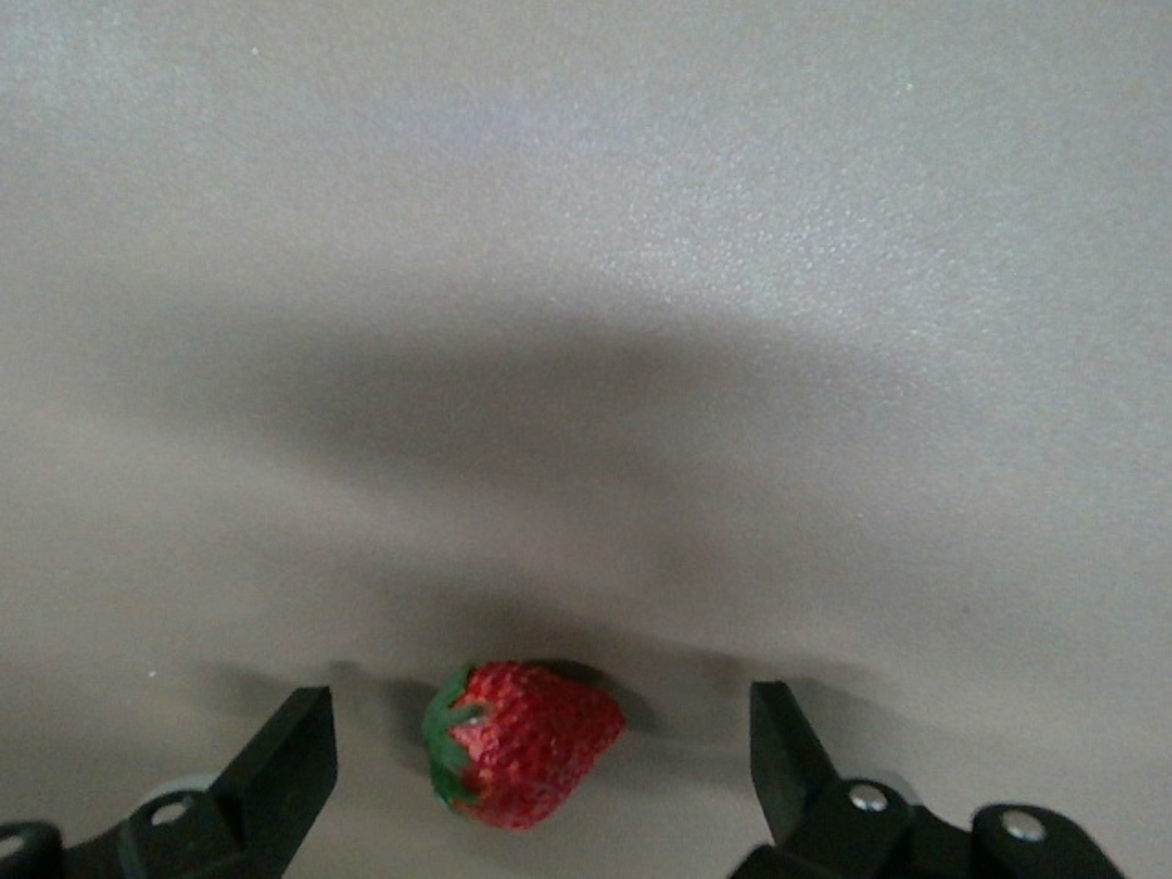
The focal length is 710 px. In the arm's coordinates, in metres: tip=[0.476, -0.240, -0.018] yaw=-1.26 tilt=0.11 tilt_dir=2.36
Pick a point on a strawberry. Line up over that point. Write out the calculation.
Strawberry: pixel (515, 733)
Where the gripper would land: (543, 700)
Gap right in the picture ≈ -0.002 m
Gap up in the picture ≈ 0.008 m (as if seen from straight overhead; perspective puts the point's pixel below the landing spot)
Picture right, in the arm's axes = (cos(yaw), sin(yaw)) = (cos(-1.26), sin(-1.26)) = (0.306, -0.952)
Picture up, in the arm's axes = (-sin(yaw), cos(yaw)) = (0.952, 0.306)
Move = gap right * picture right + gap up * picture up = -0.002 * (0.306, -0.952) + 0.008 * (0.952, 0.306) = (0.007, 0.004) m
Target = tip + move = (0.476, -0.240) + (0.007, 0.004) = (0.483, -0.236) m
Length of the move = sqrt(0.007^2 + 0.004^2) = 0.008 m
Lined up before moving (within 0.02 m)? 0.008 < 0.02, so yes
